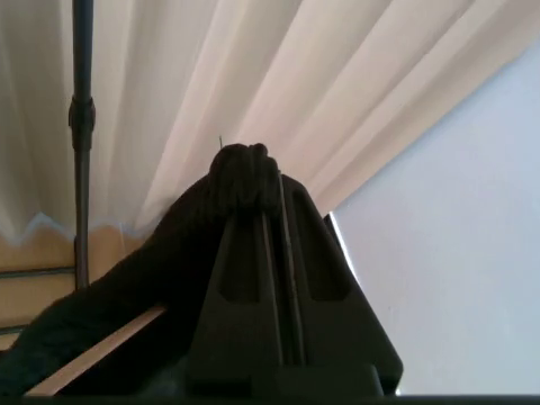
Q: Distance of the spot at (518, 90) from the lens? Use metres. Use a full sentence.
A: The range from the camera to the spot at (518, 90) is 0.938m.
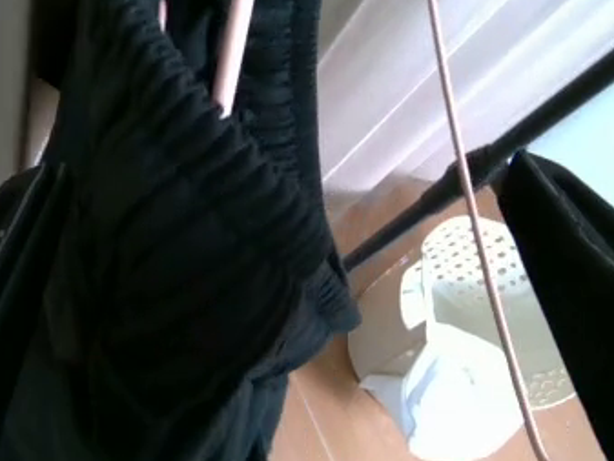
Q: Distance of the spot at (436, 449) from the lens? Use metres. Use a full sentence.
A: The range from the camera to the spot at (436, 449) is 1.039m.
